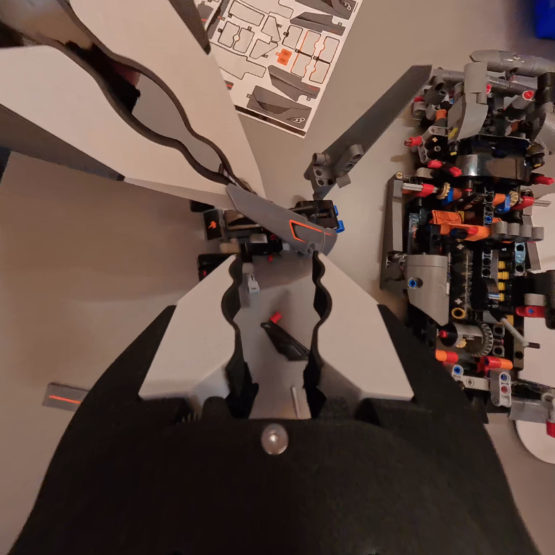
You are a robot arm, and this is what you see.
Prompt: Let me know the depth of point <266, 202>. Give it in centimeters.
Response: 12.5 cm.

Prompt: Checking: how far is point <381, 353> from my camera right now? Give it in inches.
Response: 2.9 in.

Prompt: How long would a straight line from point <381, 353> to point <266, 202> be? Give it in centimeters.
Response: 9.2 cm.

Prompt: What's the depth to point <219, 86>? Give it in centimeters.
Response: 9.1 cm.

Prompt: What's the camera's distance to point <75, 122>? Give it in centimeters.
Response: 8.3 cm.

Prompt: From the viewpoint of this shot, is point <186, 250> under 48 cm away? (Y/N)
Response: Y.

